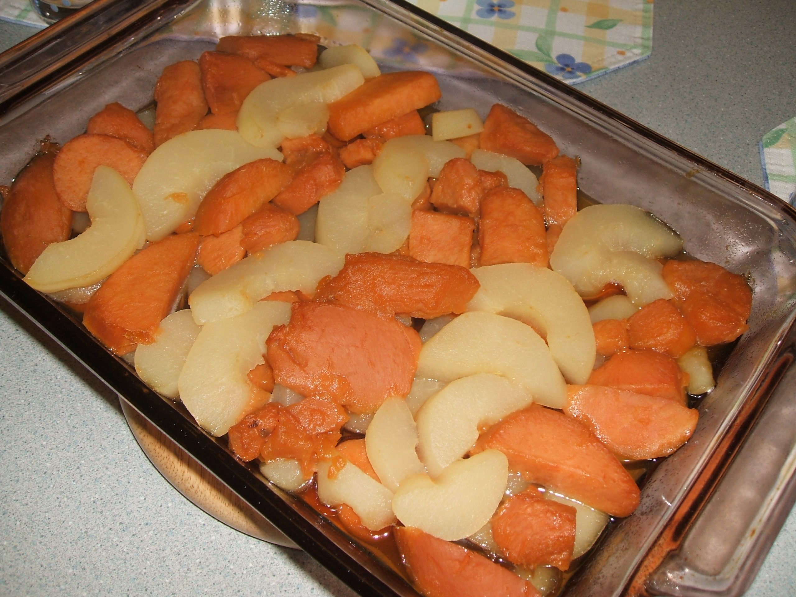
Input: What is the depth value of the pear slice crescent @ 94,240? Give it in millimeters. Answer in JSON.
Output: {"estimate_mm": 401}
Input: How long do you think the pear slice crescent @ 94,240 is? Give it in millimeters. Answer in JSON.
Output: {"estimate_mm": 63}
